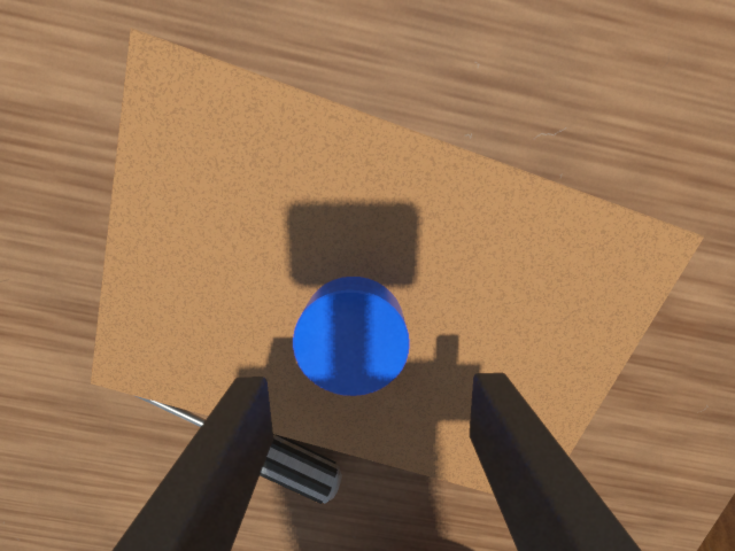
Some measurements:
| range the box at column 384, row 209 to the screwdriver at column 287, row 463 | 14.9 cm. |
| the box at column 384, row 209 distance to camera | 12.7 cm. |
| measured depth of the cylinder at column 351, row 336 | 11.9 cm. |
